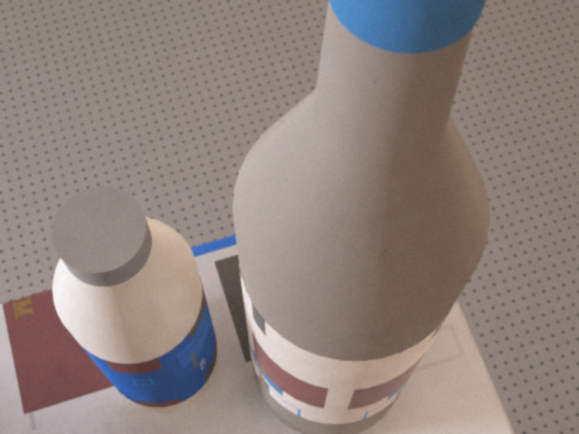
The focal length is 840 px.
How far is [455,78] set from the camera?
17.0cm

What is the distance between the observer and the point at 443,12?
14.2 cm

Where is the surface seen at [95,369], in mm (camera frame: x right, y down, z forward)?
(-96, 76, 415)

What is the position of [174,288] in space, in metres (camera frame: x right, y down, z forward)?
(-0.041, 0.026, 0.297)

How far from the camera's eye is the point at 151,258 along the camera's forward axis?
284 mm

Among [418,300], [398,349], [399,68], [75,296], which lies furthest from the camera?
[75,296]

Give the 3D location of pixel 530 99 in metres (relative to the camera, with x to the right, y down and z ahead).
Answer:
(0.452, -0.220, 1.565)

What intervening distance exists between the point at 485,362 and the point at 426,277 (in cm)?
119.3

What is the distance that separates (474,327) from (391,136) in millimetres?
1255

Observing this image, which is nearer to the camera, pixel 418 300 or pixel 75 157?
pixel 418 300

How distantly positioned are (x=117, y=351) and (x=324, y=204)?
129mm

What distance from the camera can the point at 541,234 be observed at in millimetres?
1454

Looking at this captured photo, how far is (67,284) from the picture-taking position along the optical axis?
0.950 ft

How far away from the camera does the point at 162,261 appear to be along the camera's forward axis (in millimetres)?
290

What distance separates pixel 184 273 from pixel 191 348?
4.8 centimetres

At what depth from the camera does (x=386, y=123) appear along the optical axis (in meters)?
0.17

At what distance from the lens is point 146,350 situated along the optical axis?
0.30 m

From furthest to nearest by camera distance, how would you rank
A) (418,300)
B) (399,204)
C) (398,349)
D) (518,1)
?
(518,1)
(398,349)
(418,300)
(399,204)

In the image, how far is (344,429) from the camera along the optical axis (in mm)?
380

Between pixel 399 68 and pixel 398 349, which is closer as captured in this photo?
pixel 399 68

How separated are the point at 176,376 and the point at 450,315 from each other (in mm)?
151

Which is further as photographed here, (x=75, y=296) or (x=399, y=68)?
(x=75, y=296)
